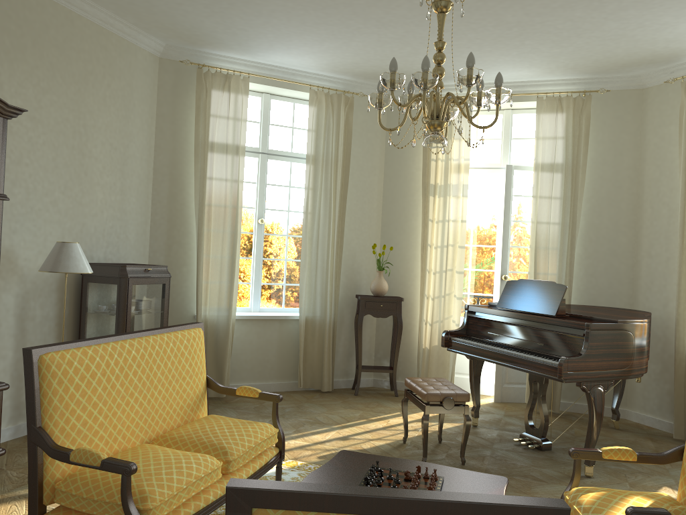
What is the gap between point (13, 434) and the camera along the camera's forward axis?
4.62m

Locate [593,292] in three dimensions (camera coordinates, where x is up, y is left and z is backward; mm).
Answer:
(-372, -2700, -6410)

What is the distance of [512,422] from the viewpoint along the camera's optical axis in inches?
232

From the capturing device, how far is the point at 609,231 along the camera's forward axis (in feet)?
20.9

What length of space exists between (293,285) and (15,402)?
3240 millimetres

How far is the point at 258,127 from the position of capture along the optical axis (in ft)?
22.6

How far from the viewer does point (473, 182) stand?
7164mm

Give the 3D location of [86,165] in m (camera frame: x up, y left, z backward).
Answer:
(0.81, 2.26, -5.22)

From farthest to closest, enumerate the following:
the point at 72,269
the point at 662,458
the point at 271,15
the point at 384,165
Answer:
1. the point at 384,165
2. the point at 271,15
3. the point at 72,269
4. the point at 662,458

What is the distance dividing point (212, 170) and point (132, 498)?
4284 mm

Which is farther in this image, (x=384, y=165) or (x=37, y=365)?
(x=384, y=165)

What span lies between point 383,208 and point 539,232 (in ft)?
6.09

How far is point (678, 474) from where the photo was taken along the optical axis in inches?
181

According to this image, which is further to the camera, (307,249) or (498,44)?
(307,249)

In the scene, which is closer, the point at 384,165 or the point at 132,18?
the point at 132,18

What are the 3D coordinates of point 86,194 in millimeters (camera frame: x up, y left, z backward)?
(557, 2262, -5232)

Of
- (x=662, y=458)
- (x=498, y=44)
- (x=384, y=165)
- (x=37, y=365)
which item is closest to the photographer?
(x=37, y=365)

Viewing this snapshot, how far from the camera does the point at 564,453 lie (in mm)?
4979

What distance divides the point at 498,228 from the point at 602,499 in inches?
188

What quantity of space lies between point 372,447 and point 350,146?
3433 millimetres

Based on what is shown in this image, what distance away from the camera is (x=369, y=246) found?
282 inches

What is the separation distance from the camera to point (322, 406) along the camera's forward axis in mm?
6123

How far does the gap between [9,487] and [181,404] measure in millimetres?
1341
